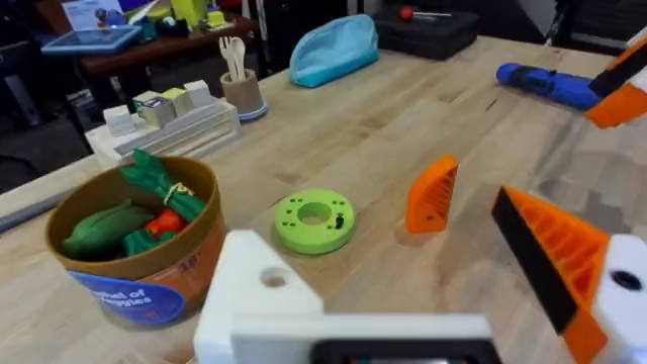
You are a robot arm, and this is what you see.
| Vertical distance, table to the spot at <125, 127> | 6.1 cm. |
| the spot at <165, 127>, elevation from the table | 4.9 cm. |
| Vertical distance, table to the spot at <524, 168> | 0.0 cm. |
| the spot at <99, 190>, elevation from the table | 8.5 cm. |
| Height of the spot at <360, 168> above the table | 0.0 cm. |
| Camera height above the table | 29.1 cm. |
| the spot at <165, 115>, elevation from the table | 6.4 cm. |
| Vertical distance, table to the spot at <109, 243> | 6.8 cm. |
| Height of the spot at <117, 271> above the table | 8.8 cm. |
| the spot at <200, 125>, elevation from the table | 3.7 cm. |
